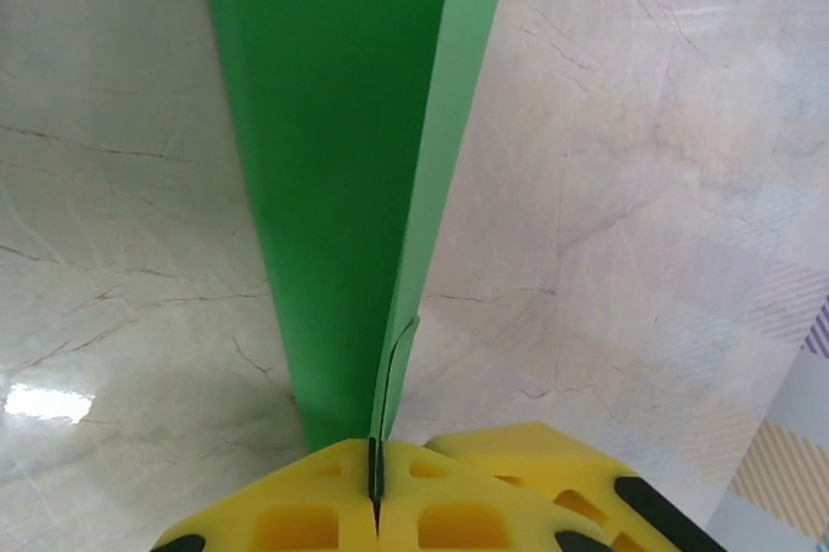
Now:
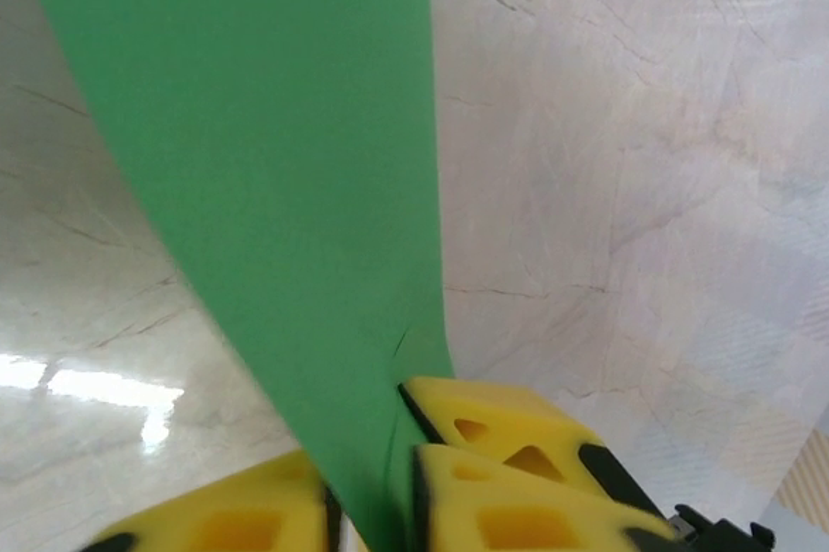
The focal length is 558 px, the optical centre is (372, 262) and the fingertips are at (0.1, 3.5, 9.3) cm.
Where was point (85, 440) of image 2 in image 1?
[21, 463]
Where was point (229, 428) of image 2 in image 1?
[176, 443]
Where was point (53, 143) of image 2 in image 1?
out of view
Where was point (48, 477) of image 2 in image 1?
out of view
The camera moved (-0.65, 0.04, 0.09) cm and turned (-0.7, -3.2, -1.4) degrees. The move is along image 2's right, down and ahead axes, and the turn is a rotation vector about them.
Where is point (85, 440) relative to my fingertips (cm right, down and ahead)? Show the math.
Match in image 1: (21, 463)
Lens distortion: small
Without the rotation = (21, 463) rotated by (0.7, 3.2, 1.4) degrees = (60, 441)
Shift in x = 60 − 85 = -25 px
Pixels from centre = 60 − 372 = -312 px
Depth = (focal length × move right − pixels from centre × move ahead) / shift = (558 × (-0.65) − (-312) × 0.09) / (-25) = (-362.7 − (-28.08)) / (-25) = -334.62 / (-25) = 13.4 cm
Right of the camera = (x − centre x) × depth / focal length = (85 − 372) × 13.4 / 558 = -6.9 cm
Down from the camera = (y − centre y) × depth / focal length = (440 − 262) × 13.4 / 558 = 4.3 cm
From the fingertips = (right, down, depth) − fingertips = (-6.9, 4.3, 13.4) − (0.1, 3.5, 9.3) = (-7.0, 0.8, 4.1) cm
Would closing now pinch that exact spot? no
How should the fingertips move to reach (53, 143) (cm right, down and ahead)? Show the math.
Match in image 1: out of view, so can't triangulate
Depth ≈ 10.1 cm
Right of the camera = (x − centre x) × depth / focal length = (53 − 372) × 10.1 / 558 = -5.8 cm
Down from the camera = (y − centre y) × depth / focal length = (143 − 262) × 10.1 / 558 = -2.2 cm
From the fingertips = (right, down, depth) − fingertips = (-5.8, -2.2, 10.1) − (0.1, 3.5, 9.3) = (-5.9, -5.7, 0.8) cm
Would closing now pinch that exact spot? no
